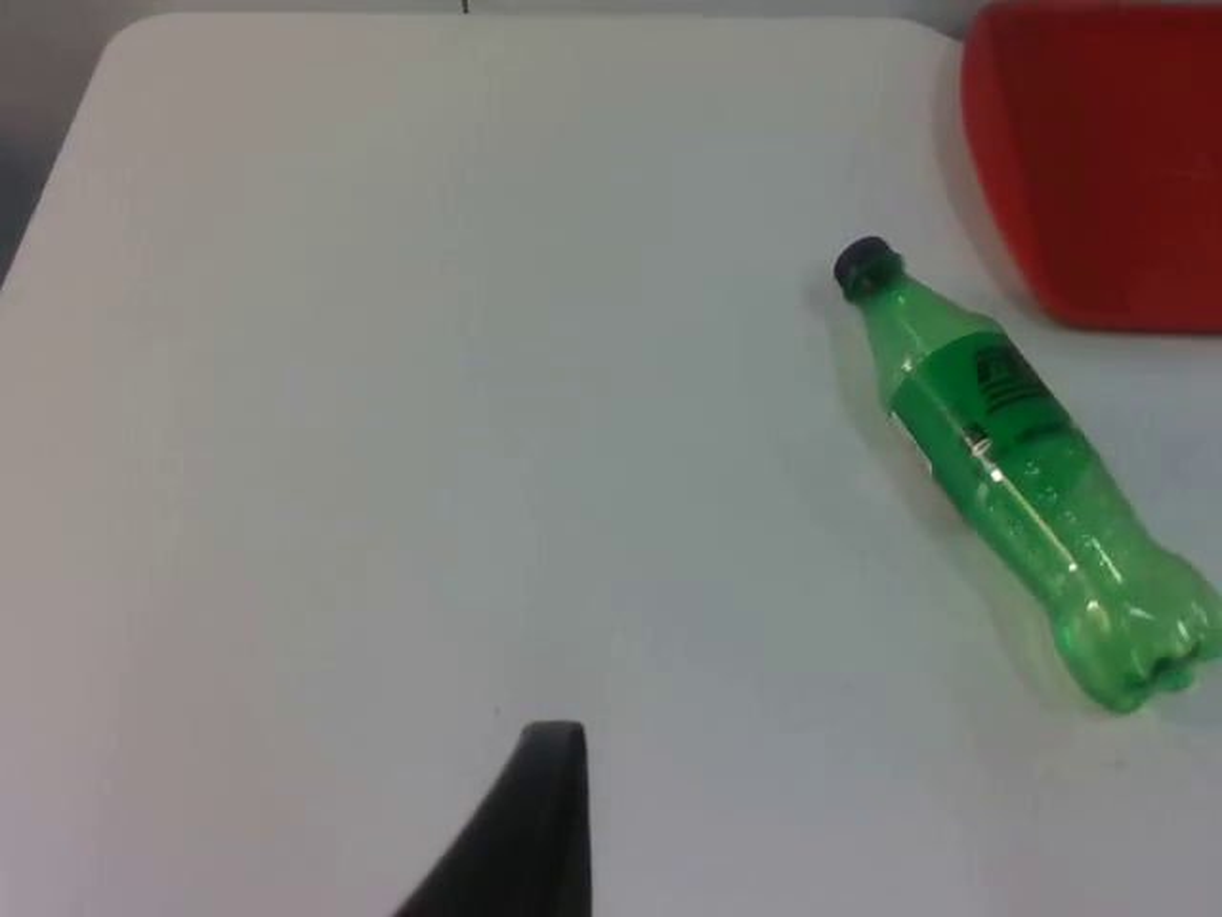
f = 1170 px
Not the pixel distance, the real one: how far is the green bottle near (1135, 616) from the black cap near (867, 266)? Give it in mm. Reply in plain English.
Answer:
202 millimetres or so.
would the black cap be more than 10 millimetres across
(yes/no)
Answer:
Yes
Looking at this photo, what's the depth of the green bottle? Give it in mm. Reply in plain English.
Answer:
Roughly 440 millimetres.
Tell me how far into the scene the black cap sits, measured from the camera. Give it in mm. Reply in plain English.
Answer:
Maybe 551 millimetres.
